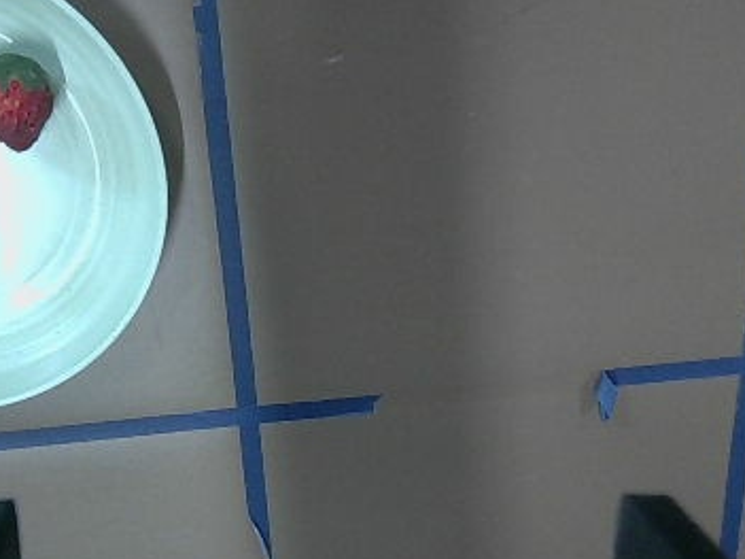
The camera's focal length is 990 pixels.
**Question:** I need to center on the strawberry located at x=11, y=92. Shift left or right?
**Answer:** Left

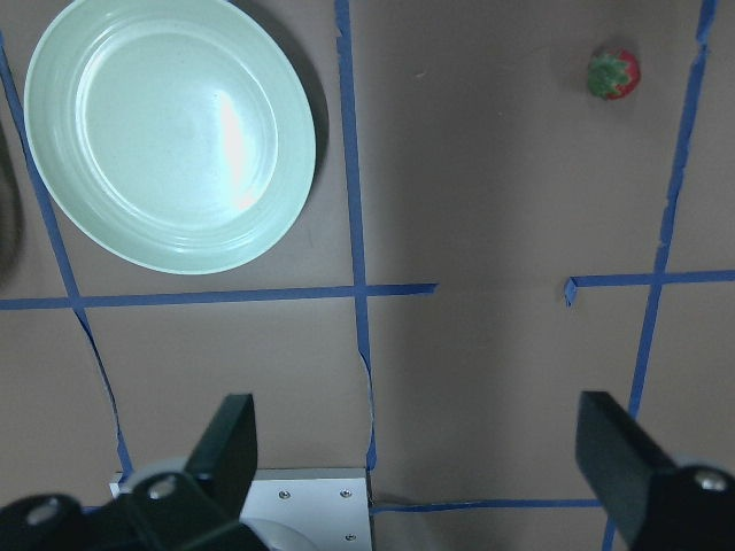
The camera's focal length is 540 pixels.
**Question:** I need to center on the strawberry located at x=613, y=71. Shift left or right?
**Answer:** Right

